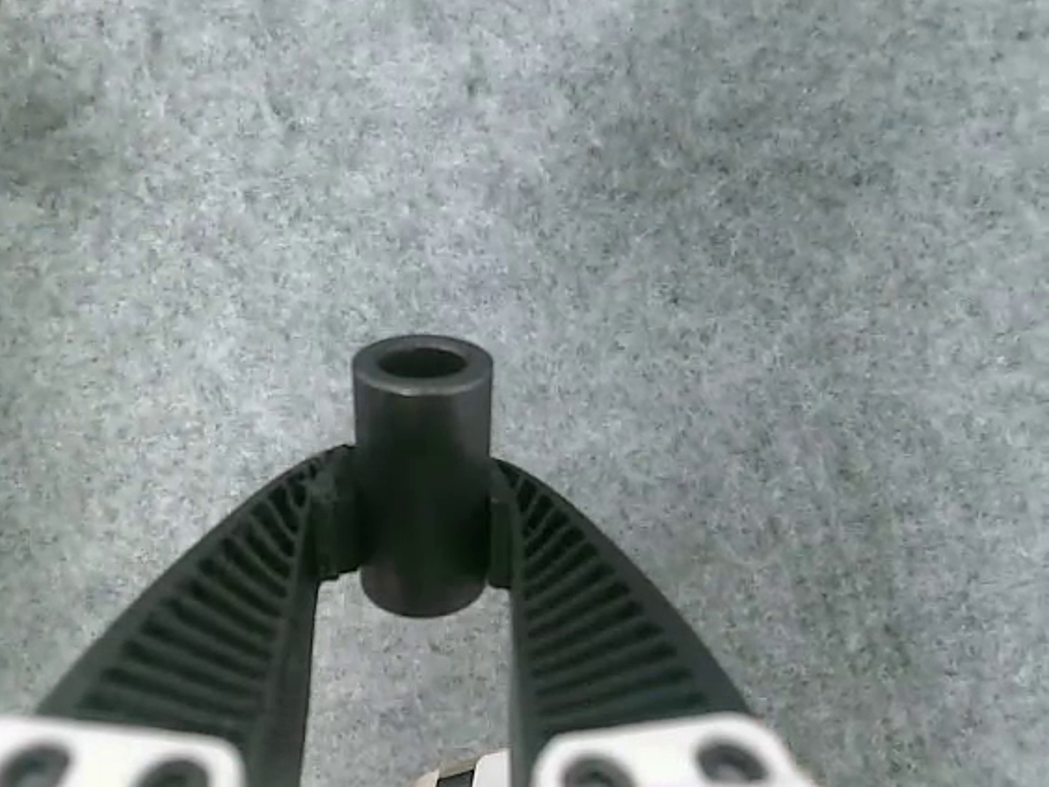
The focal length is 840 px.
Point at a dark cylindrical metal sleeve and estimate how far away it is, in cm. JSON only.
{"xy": [430, 527], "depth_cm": 12.1}
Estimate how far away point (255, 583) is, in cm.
10.1
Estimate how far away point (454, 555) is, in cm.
12.4
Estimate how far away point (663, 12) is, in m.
0.233
